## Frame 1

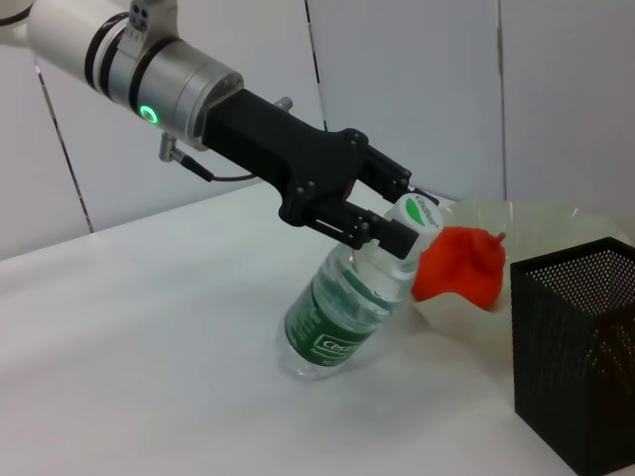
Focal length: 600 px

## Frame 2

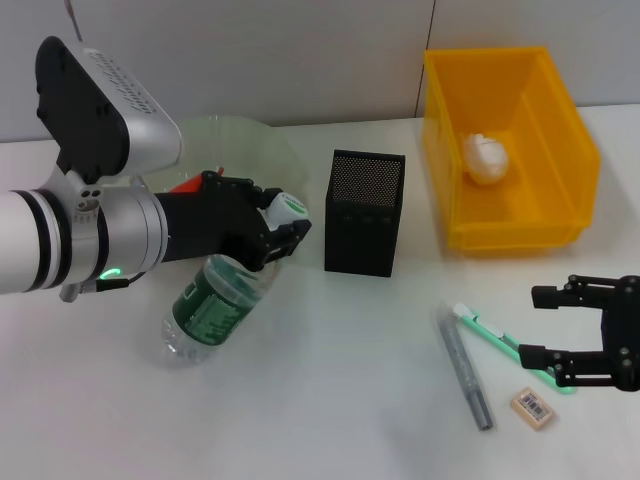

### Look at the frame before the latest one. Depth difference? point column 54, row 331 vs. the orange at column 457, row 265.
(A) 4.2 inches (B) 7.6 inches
(A)

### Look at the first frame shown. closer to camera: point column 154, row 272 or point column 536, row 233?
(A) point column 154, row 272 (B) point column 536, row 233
(B)

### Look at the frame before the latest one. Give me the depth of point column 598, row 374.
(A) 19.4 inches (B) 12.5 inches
(B)

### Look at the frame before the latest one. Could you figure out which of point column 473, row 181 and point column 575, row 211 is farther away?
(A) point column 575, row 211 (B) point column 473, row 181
(B)

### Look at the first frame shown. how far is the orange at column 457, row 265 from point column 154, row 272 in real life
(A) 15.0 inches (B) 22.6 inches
(A)

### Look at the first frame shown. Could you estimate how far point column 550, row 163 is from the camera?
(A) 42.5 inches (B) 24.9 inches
(B)

